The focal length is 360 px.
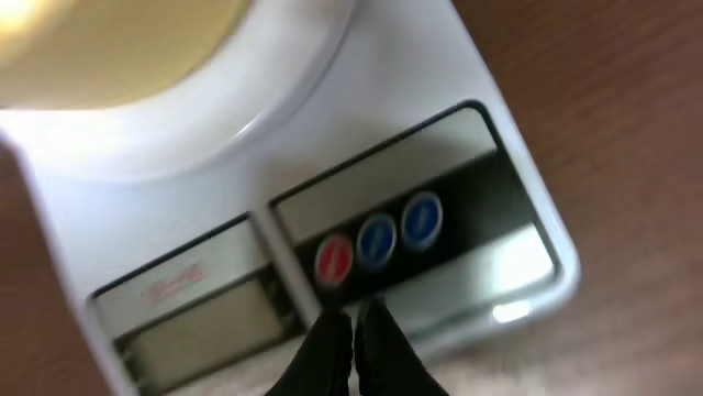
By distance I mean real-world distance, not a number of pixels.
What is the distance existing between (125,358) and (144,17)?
10.8 centimetres

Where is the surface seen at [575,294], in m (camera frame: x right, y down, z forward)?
(0.068, 0.029, 0.109)

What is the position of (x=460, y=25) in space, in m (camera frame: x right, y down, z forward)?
(0.029, -0.047, 0.097)

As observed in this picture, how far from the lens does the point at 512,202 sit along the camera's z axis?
3.80 inches

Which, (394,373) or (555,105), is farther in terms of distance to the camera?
(555,105)

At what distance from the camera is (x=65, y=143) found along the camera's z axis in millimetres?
109

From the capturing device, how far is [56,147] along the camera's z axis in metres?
0.11

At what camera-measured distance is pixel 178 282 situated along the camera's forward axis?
0.369ft

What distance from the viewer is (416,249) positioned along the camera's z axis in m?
0.10

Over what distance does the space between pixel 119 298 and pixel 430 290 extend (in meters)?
0.10

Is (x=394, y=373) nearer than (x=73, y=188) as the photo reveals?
Yes

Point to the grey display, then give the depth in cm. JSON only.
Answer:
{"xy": [203, 319], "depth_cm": 11.2}

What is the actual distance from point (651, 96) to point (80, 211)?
0.610ft

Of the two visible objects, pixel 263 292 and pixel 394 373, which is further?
pixel 263 292

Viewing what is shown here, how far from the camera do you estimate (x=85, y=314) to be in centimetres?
11.8

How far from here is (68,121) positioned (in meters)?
0.10

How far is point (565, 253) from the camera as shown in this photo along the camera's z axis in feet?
0.32

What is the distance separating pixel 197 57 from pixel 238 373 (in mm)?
93
